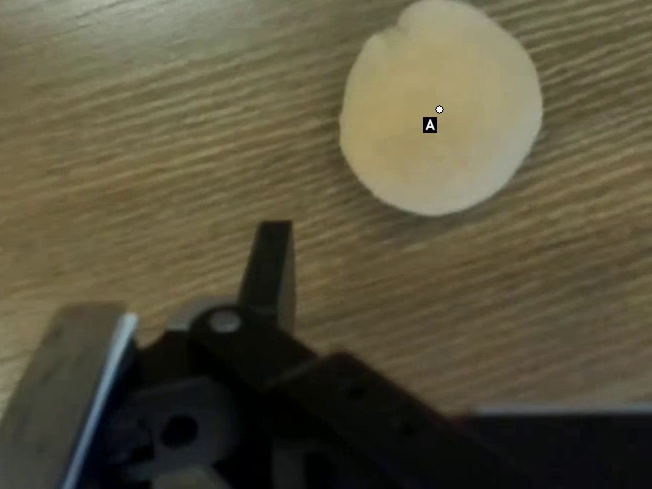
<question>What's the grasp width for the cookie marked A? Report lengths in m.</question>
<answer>0.055 metres wide.</answer>
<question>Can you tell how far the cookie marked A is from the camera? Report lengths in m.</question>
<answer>The cookie marked A sits about 0.204 metres away.</answer>
